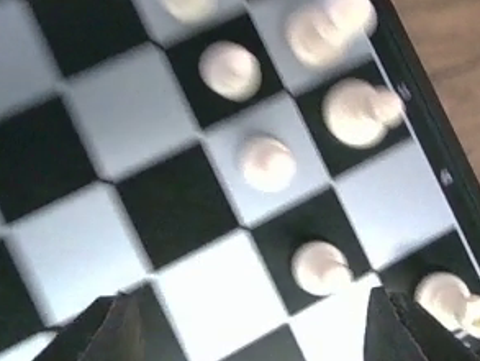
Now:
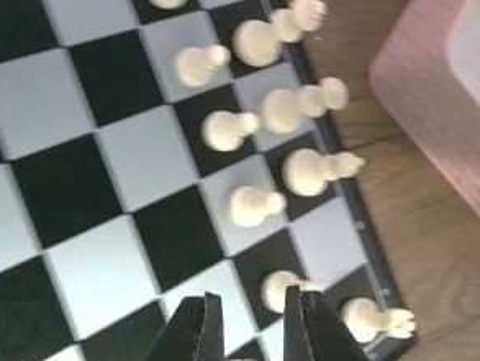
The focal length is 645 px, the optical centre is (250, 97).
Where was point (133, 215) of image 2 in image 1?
[115, 184]
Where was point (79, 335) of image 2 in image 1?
[53, 321]
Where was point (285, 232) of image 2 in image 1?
[330, 192]
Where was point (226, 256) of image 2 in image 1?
[242, 226]
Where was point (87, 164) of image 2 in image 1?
[52, 126]
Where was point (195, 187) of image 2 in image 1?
[197, 144]
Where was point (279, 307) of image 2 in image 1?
[322, 292]
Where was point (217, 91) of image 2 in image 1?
[223, 18]
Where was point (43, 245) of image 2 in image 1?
[6, 224]
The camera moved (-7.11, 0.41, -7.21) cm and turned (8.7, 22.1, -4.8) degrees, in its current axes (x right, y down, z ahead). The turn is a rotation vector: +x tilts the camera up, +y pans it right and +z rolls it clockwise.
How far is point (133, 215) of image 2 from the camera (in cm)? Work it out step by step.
Match in image 1: (115, 184)
Lens distortion: small
Without the rotation = (115, 184) rotated by (-8.7, -22.1, 4.8) degrees = (-209, 288)
Disparity in x = -209 - 133 = -342 px
Pixels from centre = -209 - 250 = -459 px
Depth = (focal length × move right - pixels from centre × move ahead) / disparity = (645 × (-7.11) - (-459) × (-7.21)) / (-342) = (-4585.95 - 3309.39) / (-342) = -7895.34 / (-342) = 23.1 cm
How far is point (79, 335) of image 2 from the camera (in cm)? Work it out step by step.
Match in image 1: (53, 321)
Lens distortion: small
Without the rotation = (53, 321) rotated by (-8.7, -22.1, 4.8) degrees = (-338, 477)
Disparity in x = -338 - 79 = -417 px
Pixels from centre = -338 - 250 = -588 px
Depth = (focal length × move right - pixels from centre × move ahead) / disparity = (645 × (-7.11) - (-588) × (-7.21)) / (-417) = (-4585.95 - 4239.48) / (-417) = -8825.43 / (-417) = 21.2 cm
